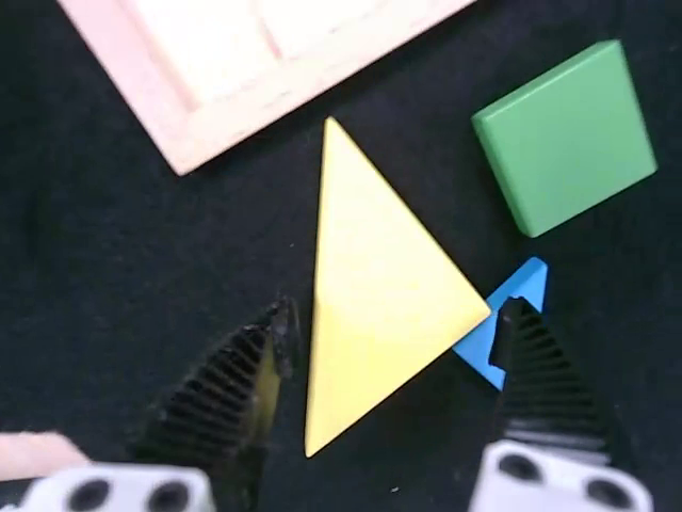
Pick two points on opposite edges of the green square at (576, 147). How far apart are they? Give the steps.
Real size ≈ 3.7 cm
Opposite edges: (538, 76), (604, 200)
Size in the image = √((604 − 538)² + (200 − 76)²) = 140 px
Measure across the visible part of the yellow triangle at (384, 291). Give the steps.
Real size ≈ 4.7 cm
Opposite edges: (314, 287), (480, 297)
Size in the image = √((480 − 314)² + (297 − 287)²) = 166 px
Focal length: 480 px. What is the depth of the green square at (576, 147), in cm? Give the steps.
Depth = focal length × real size ÷ size in the image = 480 × 3.7 ÷ 140 = 12.7 cm
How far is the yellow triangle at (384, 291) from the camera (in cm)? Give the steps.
Depth = focal length × real size ÷ size in the image = 480 × 4.7 ÷ 166 = 13.6 cm
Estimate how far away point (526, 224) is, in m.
0.13
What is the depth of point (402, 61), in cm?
11.8
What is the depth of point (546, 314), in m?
0.15
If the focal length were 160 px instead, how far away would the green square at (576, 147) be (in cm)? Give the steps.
Depth = focal length × real size ÷ size in the image = 160 × 3.7 ÷ 140 = 4.2 cm
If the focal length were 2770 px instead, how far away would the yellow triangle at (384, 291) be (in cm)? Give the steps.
Depth = focal length × real size ÷ size in the image = 2770 × 4.7 ÷ 166 = 78.4 cm
